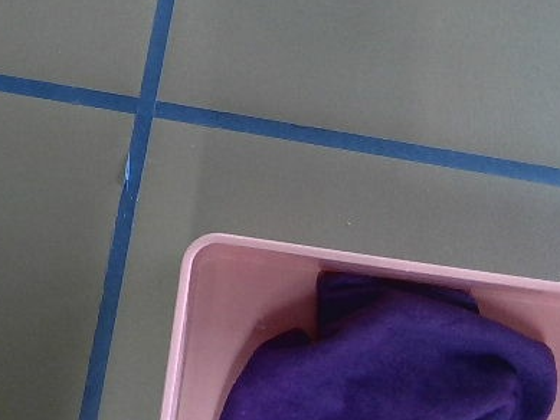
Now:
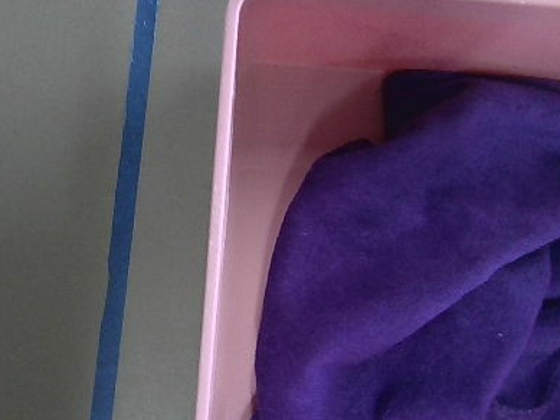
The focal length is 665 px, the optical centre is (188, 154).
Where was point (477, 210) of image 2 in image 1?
[385, 402]
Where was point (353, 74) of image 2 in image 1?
[294, 271]
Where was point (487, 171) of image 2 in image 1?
[397, 367]
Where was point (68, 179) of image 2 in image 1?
[51, 344]
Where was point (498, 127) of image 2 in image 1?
[407, 332]
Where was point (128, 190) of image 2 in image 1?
[101, 357]
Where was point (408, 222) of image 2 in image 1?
[329, 407]
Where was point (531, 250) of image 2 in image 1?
out of view
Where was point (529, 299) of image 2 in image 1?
out of view
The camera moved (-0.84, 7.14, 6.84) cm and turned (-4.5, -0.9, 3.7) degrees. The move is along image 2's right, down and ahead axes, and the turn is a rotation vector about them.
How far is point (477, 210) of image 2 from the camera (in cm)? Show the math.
In image 1: (385, 402)
Lens distortion: small
Without the rotation = (385, 402) rotated by (4.5, 0.9, -3.7) degrees = (405, 332)
Disparity in y = 332 - 210 = 122 px
Pixels from centre = 332 - 154 = 178 px
Depth = (focal length · move down - pixels from centre · move ahead) / disparity = (665 · 7.14 - 178 · 6.84) / 122 = (4748.1 - 1217.52) / 122 = 3530.58 / 122 = 28.9 cm
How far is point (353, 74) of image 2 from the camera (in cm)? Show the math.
In image 1: (294, 271)
Lens distortion: small
Without the rotation = (294, 271) rotated by (4.5, 0.9, -3.7) degrees = (309, 211)
Disparity in y = 211 - 74 = 137 px
Pixels from centre = 211 - 154 = 57 px
Depth = (focal length · move down - pixels from centre · move ahead) / disparity = (665 · 7.14 - 57 · 6.84) / 137 = (4748.1 - 389.88) / 137 = 4358.22 / 137 = 31.8 cm
